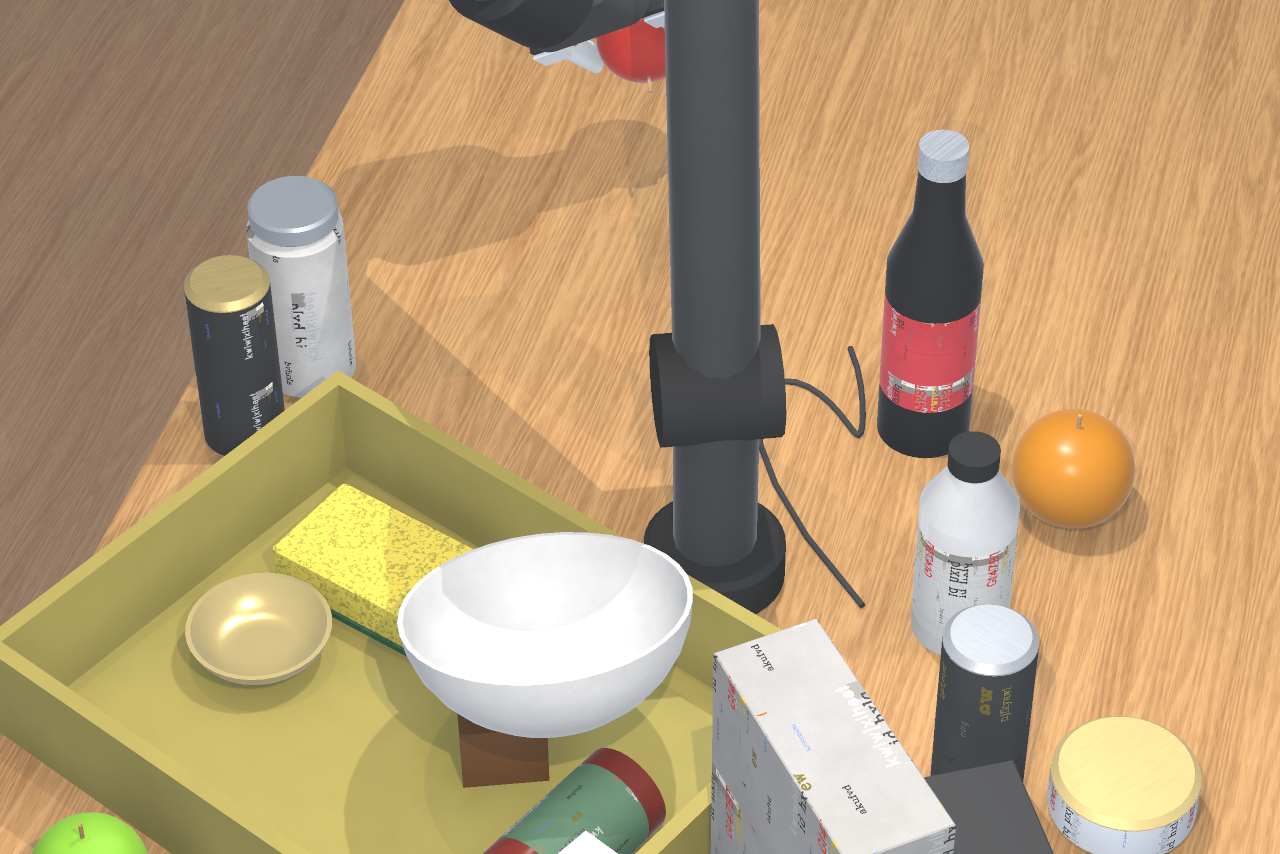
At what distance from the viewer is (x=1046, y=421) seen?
1.966 m

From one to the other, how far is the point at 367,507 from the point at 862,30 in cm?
63.8

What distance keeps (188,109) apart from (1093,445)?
1.737 m

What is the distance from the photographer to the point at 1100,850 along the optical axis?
5.874 ft

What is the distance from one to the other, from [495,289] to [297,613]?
1.085 feet

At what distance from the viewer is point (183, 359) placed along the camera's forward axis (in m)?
3.166

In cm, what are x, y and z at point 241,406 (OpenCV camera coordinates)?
(-25.1, -1.3, 200.3)

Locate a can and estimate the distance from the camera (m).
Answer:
(984, 689), 1.734 m

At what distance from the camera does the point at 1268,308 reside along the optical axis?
214.1cm

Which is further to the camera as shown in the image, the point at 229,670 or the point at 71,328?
the point at 71,328

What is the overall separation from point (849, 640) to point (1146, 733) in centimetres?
19.8

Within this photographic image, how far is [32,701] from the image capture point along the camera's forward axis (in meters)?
1.817

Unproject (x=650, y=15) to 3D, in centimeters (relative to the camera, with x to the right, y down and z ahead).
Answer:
(0.7, -26.6, 205.7)

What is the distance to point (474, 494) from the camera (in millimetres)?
1946

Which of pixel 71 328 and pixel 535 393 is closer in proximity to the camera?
pixel 535 393

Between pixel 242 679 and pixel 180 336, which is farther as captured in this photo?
pixel 180 336

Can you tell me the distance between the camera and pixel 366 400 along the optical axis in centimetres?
197.0

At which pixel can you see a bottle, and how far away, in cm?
(963, 537), 184.1 cm

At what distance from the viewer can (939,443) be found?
6.659ft
